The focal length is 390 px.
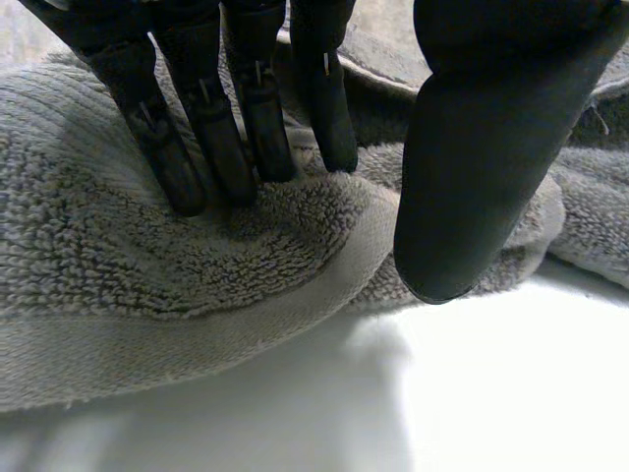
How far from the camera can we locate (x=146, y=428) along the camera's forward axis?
0.22m

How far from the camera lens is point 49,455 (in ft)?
0.67

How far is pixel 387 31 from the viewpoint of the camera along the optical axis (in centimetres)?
60.7

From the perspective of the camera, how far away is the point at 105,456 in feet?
0.68

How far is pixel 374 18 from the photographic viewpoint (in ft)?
1.97

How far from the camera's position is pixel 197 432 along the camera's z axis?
0.22 metres

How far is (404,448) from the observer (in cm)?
23.0

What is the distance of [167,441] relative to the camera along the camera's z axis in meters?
0.22

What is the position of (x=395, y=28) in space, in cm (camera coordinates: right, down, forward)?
(12.7, -33.5, 60.7)

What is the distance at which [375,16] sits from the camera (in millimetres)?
598
